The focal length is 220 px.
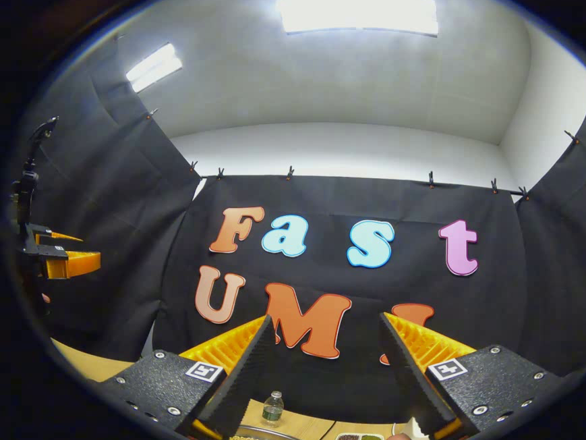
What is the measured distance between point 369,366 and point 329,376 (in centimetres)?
14.8

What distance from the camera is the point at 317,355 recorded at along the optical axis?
633mm

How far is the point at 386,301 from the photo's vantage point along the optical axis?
68.2cm

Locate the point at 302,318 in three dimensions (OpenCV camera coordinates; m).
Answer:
(0.027, 0.399, 0.731)

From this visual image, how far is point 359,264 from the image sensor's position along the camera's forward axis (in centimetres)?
79.8

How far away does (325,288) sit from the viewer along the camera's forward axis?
0.780 meters

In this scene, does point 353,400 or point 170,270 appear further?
point 170,270

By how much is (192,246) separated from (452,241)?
1226 mm

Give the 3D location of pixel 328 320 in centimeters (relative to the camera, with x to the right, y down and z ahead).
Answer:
(11.7, 39.6, 69.9)

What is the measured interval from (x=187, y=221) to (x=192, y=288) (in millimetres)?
425

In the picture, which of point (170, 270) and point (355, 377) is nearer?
point (355, 377)

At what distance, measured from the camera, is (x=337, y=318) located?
69.4 centimetres

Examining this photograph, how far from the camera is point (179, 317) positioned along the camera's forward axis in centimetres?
87.7

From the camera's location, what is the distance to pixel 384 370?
54.0cm

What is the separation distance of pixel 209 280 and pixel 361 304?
69.1 cm

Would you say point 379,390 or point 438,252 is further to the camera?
point 438,252

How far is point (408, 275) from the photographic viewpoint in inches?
27.95
